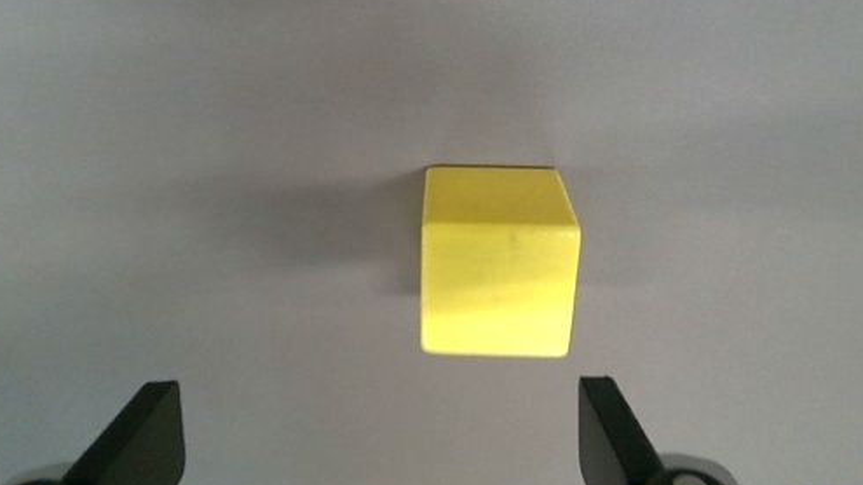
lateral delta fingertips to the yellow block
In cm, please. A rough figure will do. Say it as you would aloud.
right by three centimetres
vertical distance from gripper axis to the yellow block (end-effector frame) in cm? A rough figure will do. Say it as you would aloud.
up by three centimetres
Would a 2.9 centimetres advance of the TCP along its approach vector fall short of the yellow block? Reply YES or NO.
YES
